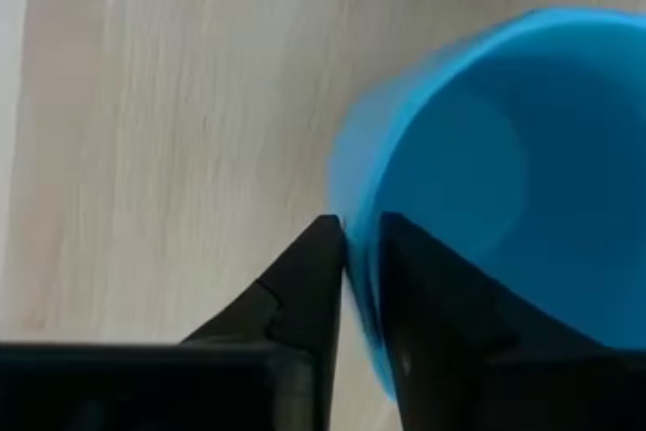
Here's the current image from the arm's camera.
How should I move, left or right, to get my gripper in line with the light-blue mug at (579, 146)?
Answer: Right.
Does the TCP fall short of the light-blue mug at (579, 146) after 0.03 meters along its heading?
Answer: Yes.
